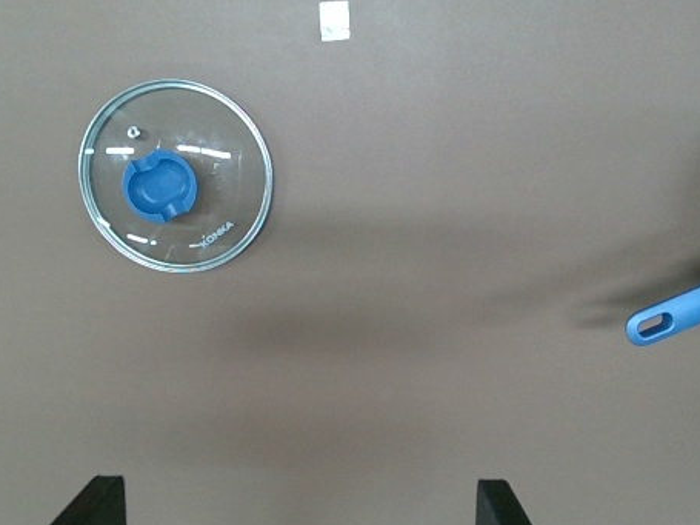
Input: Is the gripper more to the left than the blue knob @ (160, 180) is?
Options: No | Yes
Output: No
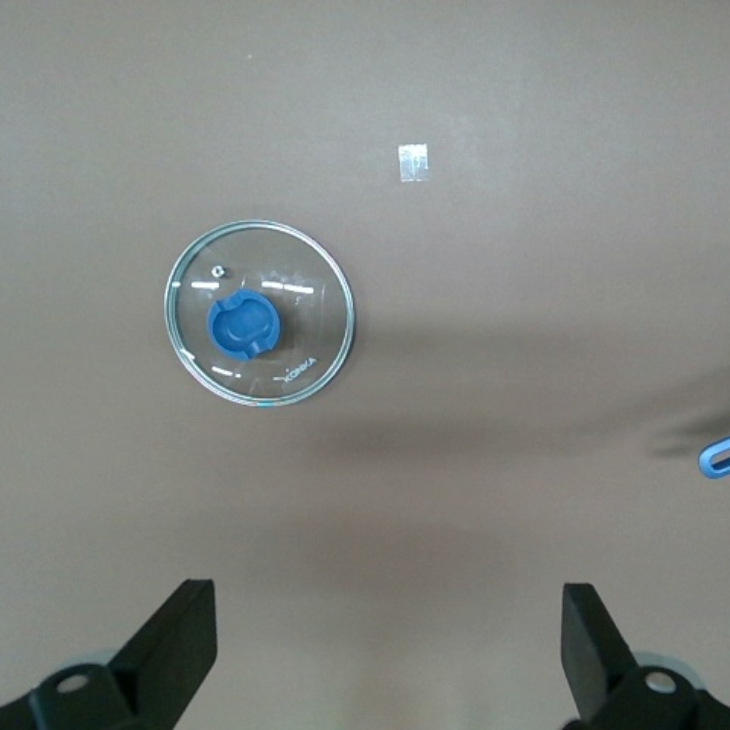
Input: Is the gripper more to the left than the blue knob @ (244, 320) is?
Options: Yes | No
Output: No
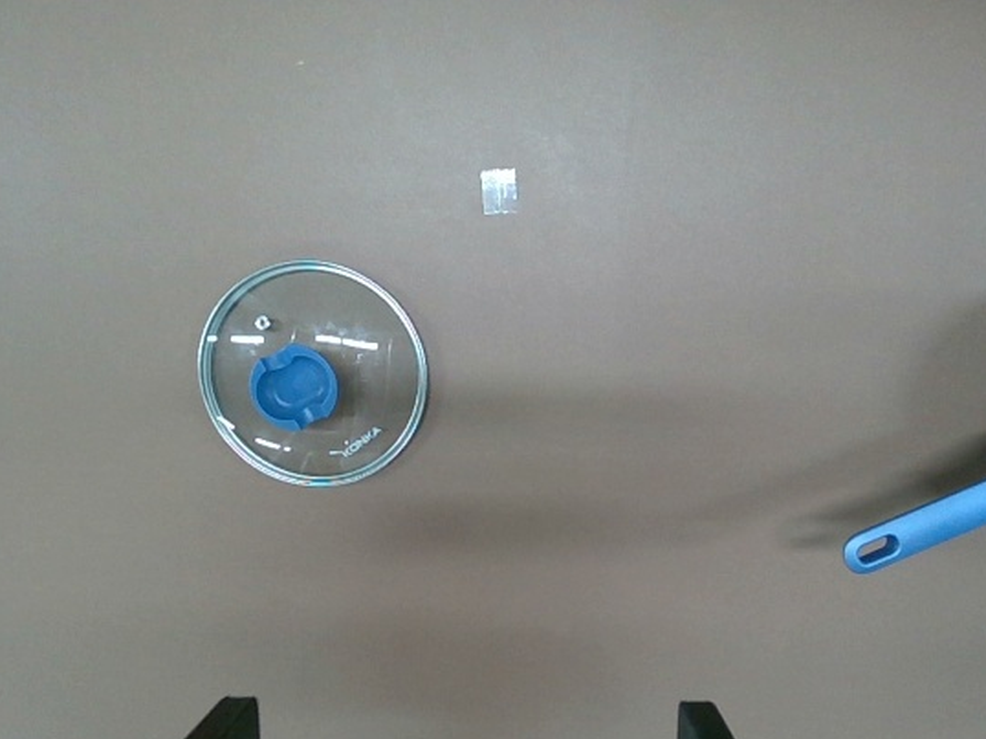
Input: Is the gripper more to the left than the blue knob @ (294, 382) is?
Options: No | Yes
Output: No
